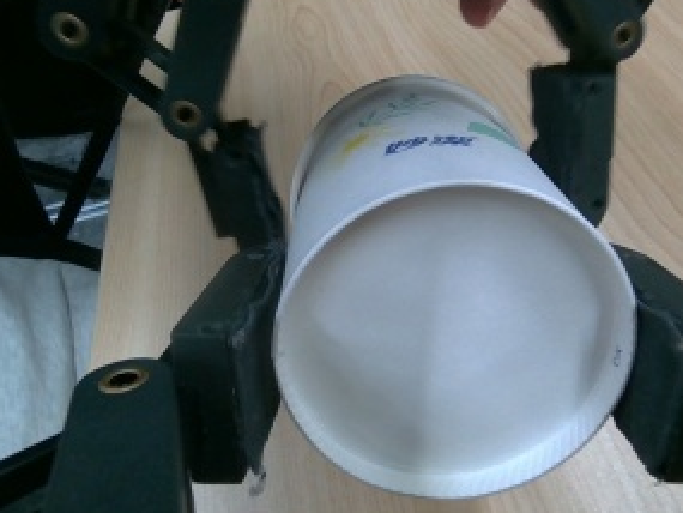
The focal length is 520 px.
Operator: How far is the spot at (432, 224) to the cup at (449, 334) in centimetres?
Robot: 1.7 centimeters or so.
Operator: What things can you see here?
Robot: A paper cup, dark gripper jaws and linkages, a wood-grain surface, some pale fabric and a bit of a fingertip.
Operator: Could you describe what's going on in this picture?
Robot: A printed paper cup sits between dark gripper jaws, with its round base facing the camera. Behind it is a wood-grain surface, with pale fabric at the left and a fingertip just showing at the top edge.
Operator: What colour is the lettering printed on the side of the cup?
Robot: Dark blue
